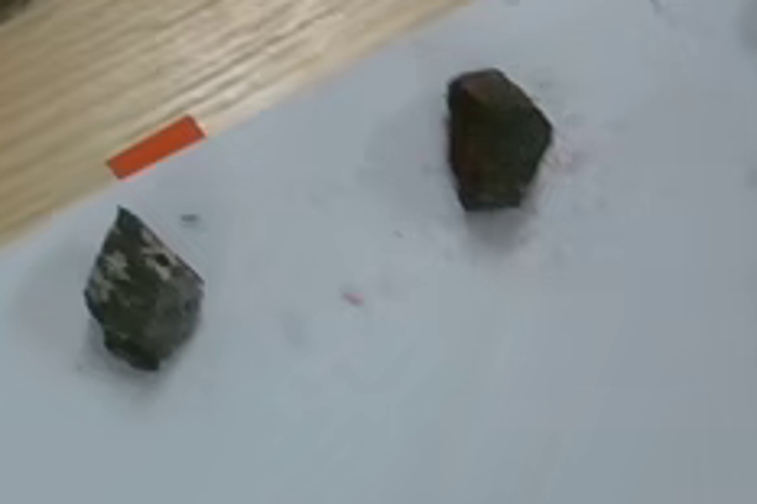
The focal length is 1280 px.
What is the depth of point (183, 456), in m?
0.242
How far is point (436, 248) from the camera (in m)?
0.255
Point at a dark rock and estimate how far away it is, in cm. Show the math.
Position in the image: (141, 284)
Edge pixels: (101, 329), (172, 253)
Size in pixels = sqrt((172 - 101)^2 + (329 - 253)^2) = 104 px
Actual size ≈ 2.0 cm
Distance = focal length * actual size / size in pixels = 1280 * 2.0 / 104 = 24.6 cm
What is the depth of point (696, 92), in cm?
26.7
